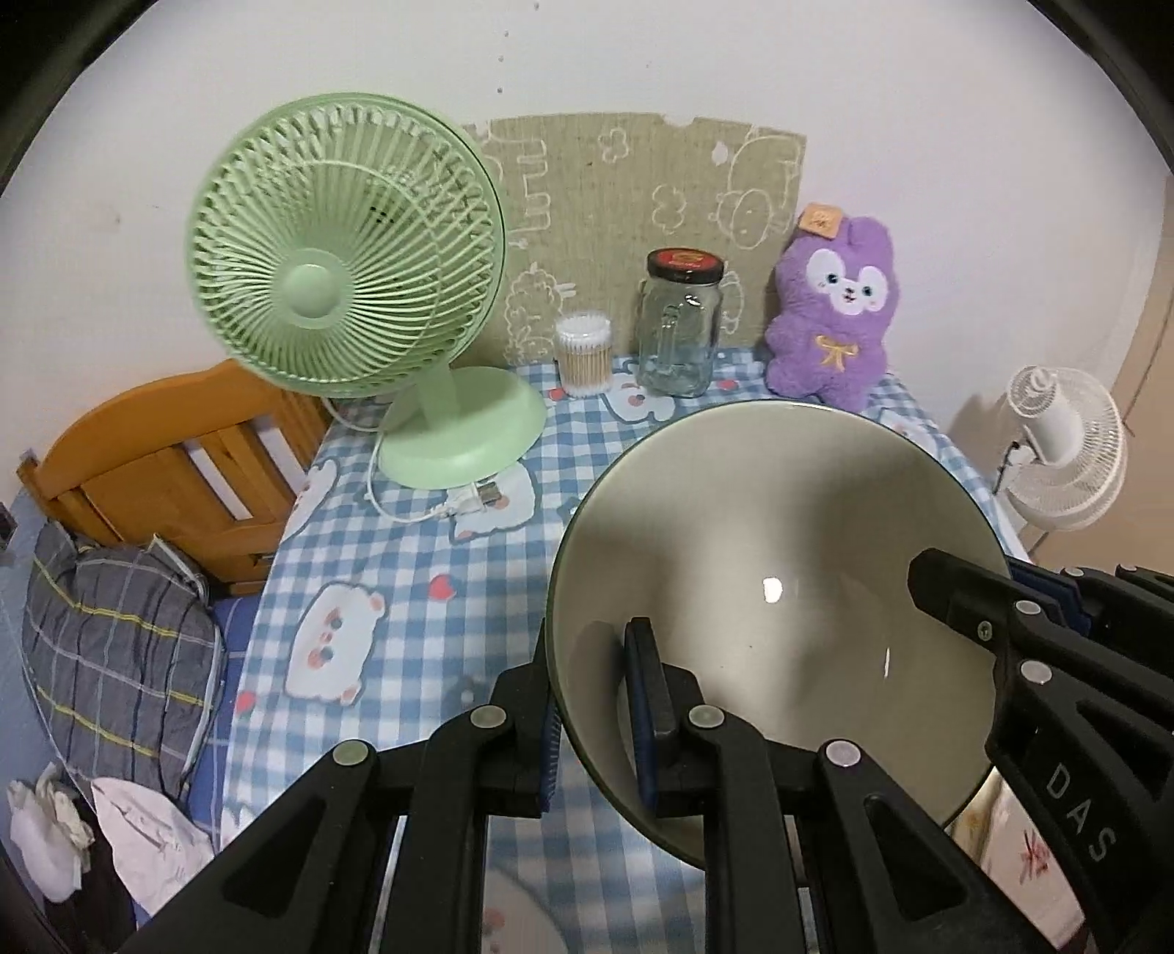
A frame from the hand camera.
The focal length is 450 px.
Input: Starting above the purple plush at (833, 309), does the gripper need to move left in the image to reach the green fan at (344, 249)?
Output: yes
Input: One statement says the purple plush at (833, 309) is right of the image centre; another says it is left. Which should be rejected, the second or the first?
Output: the second
